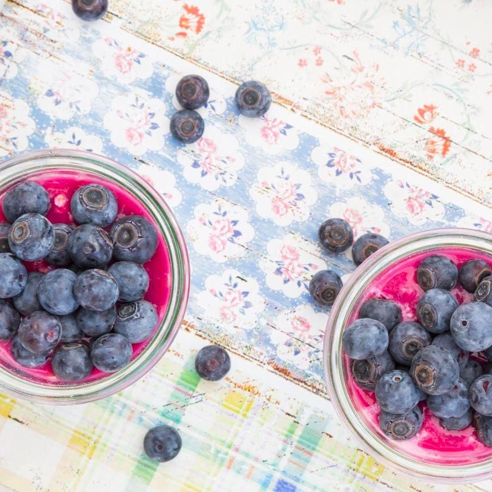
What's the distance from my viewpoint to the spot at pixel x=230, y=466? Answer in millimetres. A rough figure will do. About 372 millimetres.
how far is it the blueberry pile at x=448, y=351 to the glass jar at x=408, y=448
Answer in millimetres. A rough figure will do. About 40 millimetres.
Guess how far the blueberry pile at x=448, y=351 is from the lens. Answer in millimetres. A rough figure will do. About 306 millimetres.
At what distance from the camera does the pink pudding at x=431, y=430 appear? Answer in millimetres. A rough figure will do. About 327 millimetres.
